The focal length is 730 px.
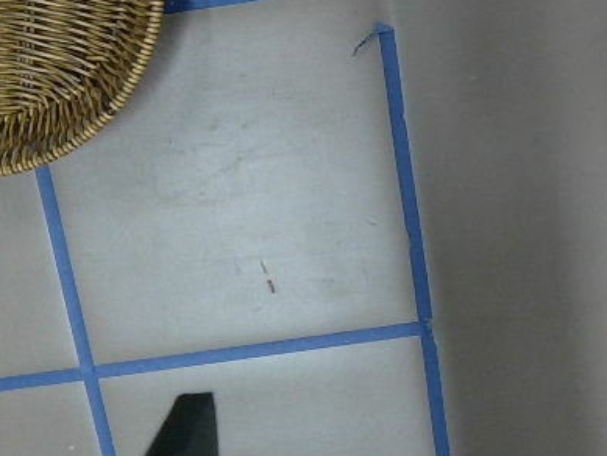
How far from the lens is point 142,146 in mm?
485

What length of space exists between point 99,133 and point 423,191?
0.705 ft

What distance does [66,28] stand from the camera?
18.15 inches

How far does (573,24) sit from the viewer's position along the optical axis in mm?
434

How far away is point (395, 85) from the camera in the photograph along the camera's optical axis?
1.498 feet

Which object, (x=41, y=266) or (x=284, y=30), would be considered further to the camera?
(x=41, y=266)

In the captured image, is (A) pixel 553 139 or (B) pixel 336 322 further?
(B) pixel 336 322

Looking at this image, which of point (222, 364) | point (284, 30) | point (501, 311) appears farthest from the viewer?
point (222, 364)

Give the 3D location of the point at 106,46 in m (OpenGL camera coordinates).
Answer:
(-0.122, 0.113, -0.459)

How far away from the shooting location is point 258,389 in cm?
53.0

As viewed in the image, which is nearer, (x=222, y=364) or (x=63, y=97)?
(x=63, y=97)

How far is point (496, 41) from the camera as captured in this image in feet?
1.45

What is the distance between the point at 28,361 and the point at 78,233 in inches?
4.10

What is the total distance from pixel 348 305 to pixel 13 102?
0.25 meters

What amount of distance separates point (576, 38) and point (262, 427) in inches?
13.49

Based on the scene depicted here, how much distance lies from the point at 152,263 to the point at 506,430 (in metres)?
0.28

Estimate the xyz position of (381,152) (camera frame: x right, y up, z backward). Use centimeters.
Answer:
(5.1, 4.9, -47.0)

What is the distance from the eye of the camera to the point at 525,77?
0.45 metres

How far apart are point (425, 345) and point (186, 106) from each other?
0.23 m

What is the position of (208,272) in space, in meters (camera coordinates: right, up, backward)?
(-0.064, -0.030, -0.507)

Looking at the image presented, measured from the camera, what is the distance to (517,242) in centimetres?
47.9

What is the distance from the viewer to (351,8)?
1.461ft

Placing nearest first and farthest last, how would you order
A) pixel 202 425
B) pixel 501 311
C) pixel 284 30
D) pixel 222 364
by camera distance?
pixel 202 425 → pixel 284 30 → pixel 501 311 → pixel 222 364
